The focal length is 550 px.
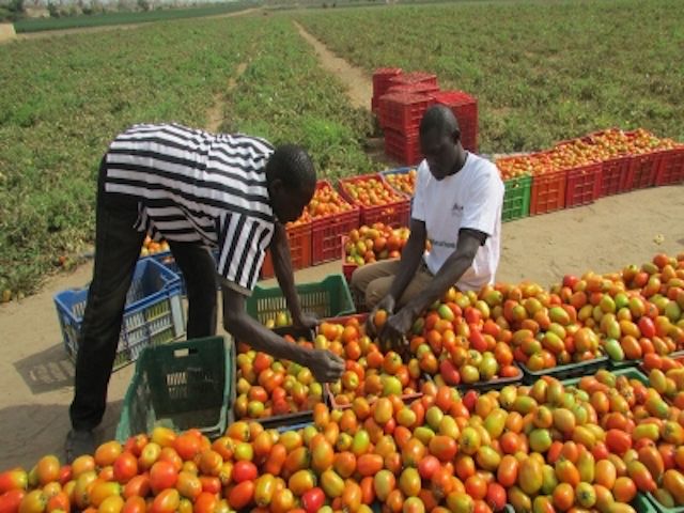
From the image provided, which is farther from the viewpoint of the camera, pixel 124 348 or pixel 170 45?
pixel 170 45

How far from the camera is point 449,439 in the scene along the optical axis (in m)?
2.72

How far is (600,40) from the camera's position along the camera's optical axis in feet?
83.6

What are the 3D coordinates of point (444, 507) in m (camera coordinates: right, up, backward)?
(0.47, -1.17, -2.55)

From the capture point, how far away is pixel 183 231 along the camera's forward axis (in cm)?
371

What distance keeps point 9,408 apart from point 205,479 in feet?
10.7

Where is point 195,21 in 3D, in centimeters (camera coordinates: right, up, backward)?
(-1659, 2648, -6181)

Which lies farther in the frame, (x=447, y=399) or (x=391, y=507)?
(x=447, y=399)

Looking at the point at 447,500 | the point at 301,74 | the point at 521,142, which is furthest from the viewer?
the point at 301,74

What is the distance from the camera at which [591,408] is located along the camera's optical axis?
9.87ft

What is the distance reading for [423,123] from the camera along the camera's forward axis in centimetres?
402

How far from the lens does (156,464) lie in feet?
8.64

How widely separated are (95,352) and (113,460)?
1.38m

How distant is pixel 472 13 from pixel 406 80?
133ft

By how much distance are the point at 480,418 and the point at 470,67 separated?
18.8 metres

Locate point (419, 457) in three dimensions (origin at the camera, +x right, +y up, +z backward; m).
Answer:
(0.39, -1.00, -2.72)

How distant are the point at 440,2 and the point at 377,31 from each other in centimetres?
4246

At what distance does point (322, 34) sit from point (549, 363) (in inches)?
1668

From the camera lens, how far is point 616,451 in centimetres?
281

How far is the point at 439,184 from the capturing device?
4.50m

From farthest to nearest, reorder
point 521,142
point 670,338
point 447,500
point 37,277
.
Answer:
point 521,142 → point 37,277 → point 670,338 → point 447,500

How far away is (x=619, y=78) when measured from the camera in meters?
16.4
